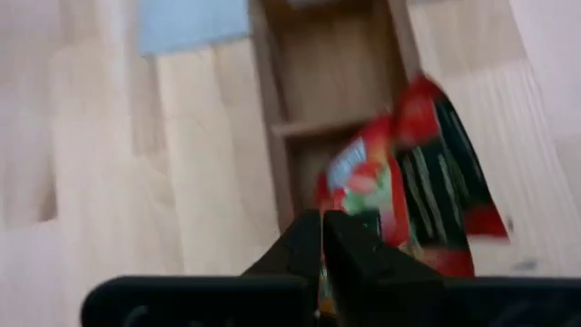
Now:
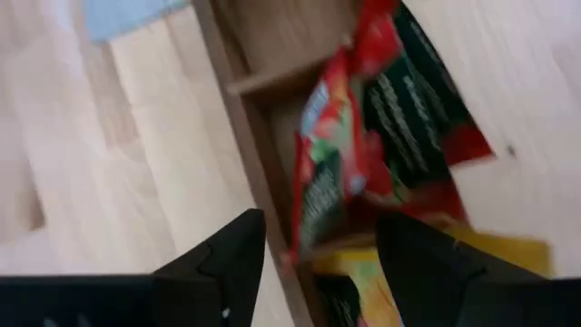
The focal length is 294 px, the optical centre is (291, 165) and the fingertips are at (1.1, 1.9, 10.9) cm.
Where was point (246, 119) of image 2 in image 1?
[286, 160]
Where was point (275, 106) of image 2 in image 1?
[306, 150]
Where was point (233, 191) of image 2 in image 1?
[250, 216]
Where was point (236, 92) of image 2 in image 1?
[280, 133]
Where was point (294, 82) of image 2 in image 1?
[333, 136]
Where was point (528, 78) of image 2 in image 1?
[533, 165]
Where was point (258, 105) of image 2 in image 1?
[293, 148]
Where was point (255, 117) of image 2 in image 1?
[290, 159]
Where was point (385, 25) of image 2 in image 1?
[426, 106]
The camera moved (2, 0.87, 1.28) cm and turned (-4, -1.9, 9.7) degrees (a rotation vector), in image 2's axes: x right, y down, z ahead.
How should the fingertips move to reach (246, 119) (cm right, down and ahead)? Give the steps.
In image 1: (286, 160)
Lens distortion: small
With the camera's turn undone = (286, 160) rotated by (4, 1.9, -9.7) degrees = (293, 140)
Shift in x = 293 − 246 = 47 px
Pixels from centre = 293 − 291 = 2 px
Depth = (focal length × move right − pixels from centre × move ahead) ÷ shift = (294 × 2 − 2 × 1.28) ÷ 47 = (588 − 2.56) ÷ 47 = 585.44 ÷ 47 = 12.5 cm
Right of the camera = (x − centre x) × depth ÷ focal length = (246 − 291) × 12.5 ÷ 294 = -1.9 cm
Down from the camera = (y − centre y) × depth ÷ focal length = (119 − 165) × 12.5 ÷ 294 = -2.0 cm
From the fingertips = (right, down, depth) − fingertips = (-1.9, -2.0, 12.5) − (1.1, 1.9, 10.9) = (-3.0, -3.9, 1.6) cm
Between the fingers? no
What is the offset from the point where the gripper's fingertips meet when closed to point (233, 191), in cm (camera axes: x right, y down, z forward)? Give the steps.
In image 1: (250, 216)
Lens distortion: small
With the camera's turn undone = (250, 216) rotated by (4, 1.9, -9.7) degrees = (268, 200)
Shift in x = 268 − 233 = 35 px
Pixels from centre = 268 − 291 = -23 px
Depth = (focal length × move right − pixels from centre × move ahead) ÷ shift = (294 × 2 − (-23) × 1.28) ÷ 35 = (588 − (-29.44)) ÷ 35 = 617.44 ÷ 35 = 17.6 cm
Right of the camera = (x − centre x) × depth ÷ focal length = (233 − 291) × 17.6 ÷ 294 = -3.5 cm
Down from the camera = (y − centre y) × depth ÷ focal length = (191 − 165) × 17.6 ÷ 294 = 1.6 cm
From the fingertips = (right, down, depth) − fingertips = (-3.5, 1.6, 17.6) − (1.1, 1.9, 10.9) = (-4.6, -0.3, 6.7) cm
Between the fingers? no
